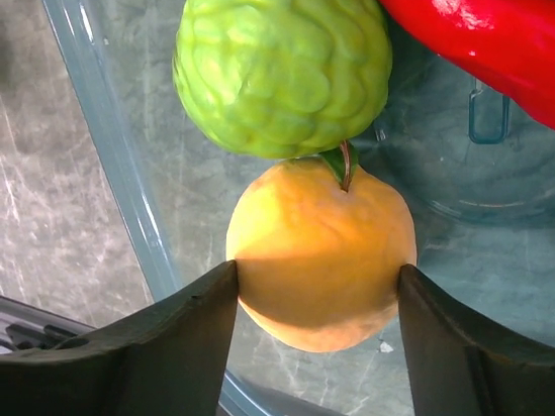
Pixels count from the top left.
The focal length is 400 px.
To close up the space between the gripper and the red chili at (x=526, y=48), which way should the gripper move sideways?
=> Right
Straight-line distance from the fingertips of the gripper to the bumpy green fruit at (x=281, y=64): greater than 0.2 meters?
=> Nope
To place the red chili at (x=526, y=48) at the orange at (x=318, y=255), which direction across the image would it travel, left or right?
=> Left
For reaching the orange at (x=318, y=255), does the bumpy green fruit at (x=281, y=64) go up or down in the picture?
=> Down
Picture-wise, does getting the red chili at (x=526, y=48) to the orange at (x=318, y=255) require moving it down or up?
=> Down
